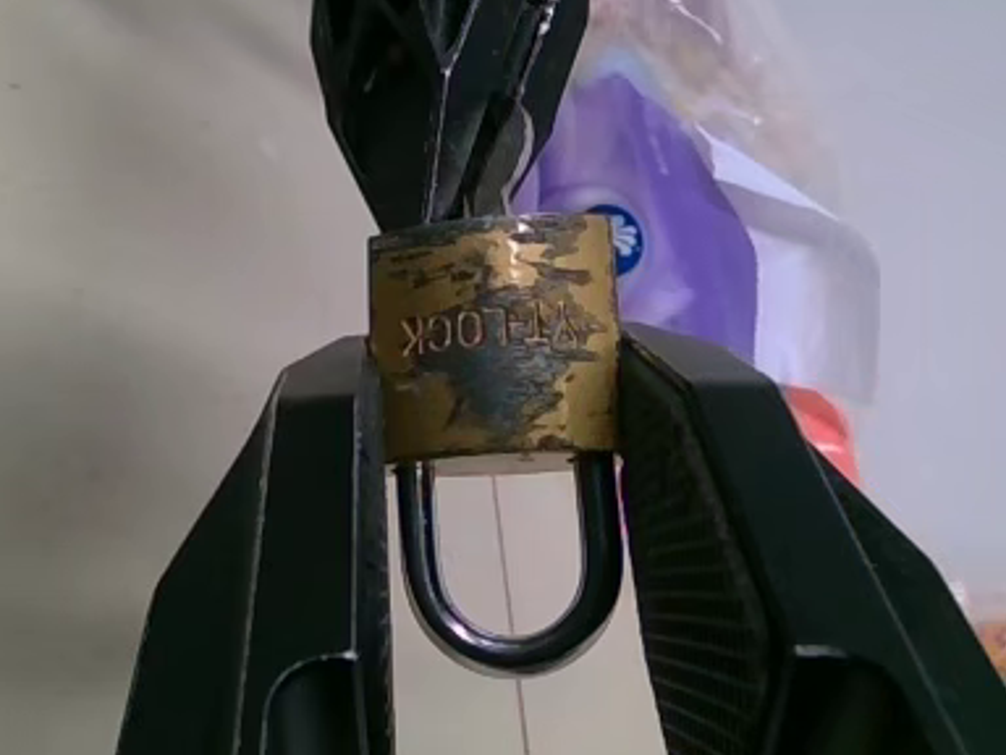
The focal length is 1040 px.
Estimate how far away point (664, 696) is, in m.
0.079
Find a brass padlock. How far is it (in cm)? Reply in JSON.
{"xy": [496, 331], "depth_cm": 9.5}
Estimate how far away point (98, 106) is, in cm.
23.3
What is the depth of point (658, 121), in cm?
31.8
